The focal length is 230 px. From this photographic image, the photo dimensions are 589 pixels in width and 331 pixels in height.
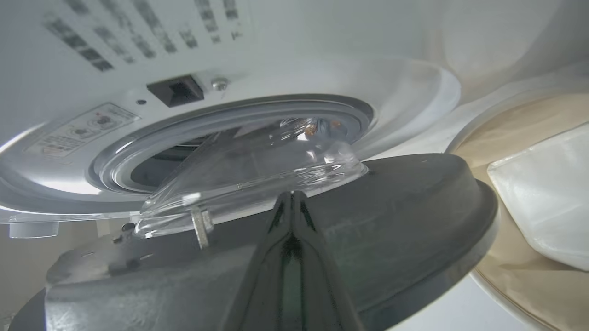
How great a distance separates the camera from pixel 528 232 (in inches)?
12.25

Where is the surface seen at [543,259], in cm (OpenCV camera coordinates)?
(35.8, 13.3, 30.1)

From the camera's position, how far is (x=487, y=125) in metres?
0.24

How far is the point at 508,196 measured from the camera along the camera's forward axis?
327mm

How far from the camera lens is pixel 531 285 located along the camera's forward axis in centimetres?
29.4

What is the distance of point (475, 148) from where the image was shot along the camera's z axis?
0.936 ft

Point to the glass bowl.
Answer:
(257,161)

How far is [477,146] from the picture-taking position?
28.2 cm

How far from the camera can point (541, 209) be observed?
29.7 cm

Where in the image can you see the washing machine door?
(404, 198)

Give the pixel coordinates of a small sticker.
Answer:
(80, 131)

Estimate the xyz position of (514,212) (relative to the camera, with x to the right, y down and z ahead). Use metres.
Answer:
(0.332, 0.069, 0.323)

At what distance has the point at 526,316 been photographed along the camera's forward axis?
25.6 centimetres
